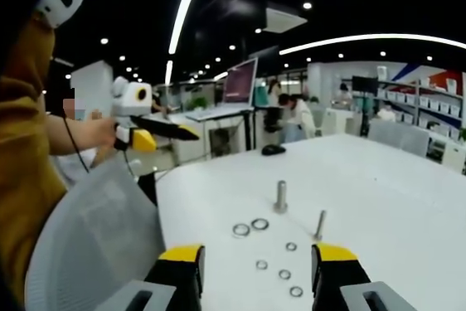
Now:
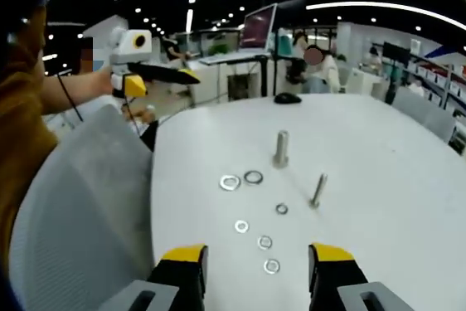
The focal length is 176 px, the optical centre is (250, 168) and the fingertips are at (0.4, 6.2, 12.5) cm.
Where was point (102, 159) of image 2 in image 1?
[110, 212]
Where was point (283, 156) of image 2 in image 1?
[283, 203]
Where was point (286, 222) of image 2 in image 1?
[297, 256]
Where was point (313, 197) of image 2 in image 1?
[316, 232]
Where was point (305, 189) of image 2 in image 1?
[308, 227]
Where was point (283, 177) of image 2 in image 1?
[286, 220]
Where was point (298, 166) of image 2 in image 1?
[297, 209]
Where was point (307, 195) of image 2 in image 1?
[310, 231]
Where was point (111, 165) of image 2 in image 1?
[119, 218]
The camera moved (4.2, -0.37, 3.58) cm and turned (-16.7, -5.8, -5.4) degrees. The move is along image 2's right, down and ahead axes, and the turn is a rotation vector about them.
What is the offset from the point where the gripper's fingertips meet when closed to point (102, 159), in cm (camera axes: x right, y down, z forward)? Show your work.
Match in image 1: (110, 212)
Lens distortion: too large to triangulate
Depth ≈ 20.6 cm
Right of the camera ≈ -23.5 cm
Down from the camera ≈ -1.5 cm
From the fingertips = (right, down, depth) - fingertips = (-23.5, -1.5, 20.6) - (0.4, 6.2, 12.5) = (-23.9, -7.7, 8.1) cm
Between the fingers? no
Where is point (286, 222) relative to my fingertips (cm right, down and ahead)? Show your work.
Match in image 1: (297, 256)
Lens distortion: too large to triangulate
Depth ≈ 23.0 cm
Right of the camera ≈ 4.9 cm
Down from the camera ≈ 7.4 cm
From the fingertips = (right, down, depth) - fingertips = (4.9, 7.4, 23.0) - (0.4, 6.2, 12.5) = (4.5, 1.2, 10.5) cm
Between the fingers? no
